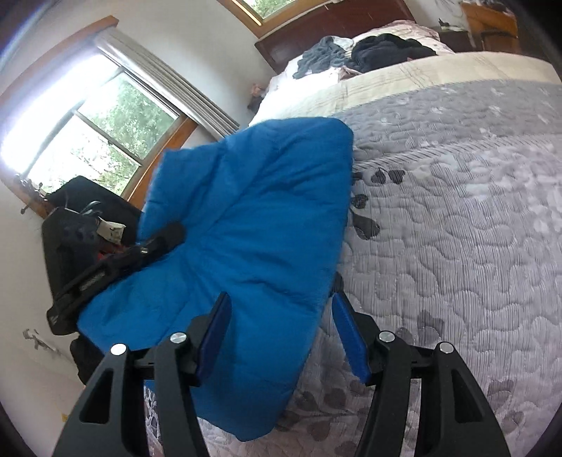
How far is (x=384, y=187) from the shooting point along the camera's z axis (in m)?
0.20

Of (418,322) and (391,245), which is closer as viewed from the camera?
(418,322)

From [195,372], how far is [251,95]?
9.955ft

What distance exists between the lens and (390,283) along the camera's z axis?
0.518 ft

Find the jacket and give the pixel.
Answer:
(263,210)

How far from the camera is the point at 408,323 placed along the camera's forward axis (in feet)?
0.44

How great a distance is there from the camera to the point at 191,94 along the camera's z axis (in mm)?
1590

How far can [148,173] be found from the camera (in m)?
1.45

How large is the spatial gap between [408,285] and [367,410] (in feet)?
0.34

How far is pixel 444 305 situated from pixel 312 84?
5.899 ft

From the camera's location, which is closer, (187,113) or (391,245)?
(391,245)

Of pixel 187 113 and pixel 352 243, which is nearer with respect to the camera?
pixel 352 243

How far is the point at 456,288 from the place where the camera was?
0.393ft

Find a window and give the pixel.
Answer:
(105,133)

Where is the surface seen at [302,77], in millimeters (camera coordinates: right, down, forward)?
(204, -1504, 1573)

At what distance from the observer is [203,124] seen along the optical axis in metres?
1.76

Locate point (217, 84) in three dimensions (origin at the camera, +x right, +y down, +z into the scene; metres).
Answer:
(-0.742, -1.825, 1.982)

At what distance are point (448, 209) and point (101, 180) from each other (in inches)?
76.71

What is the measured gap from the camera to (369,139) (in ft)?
0.81
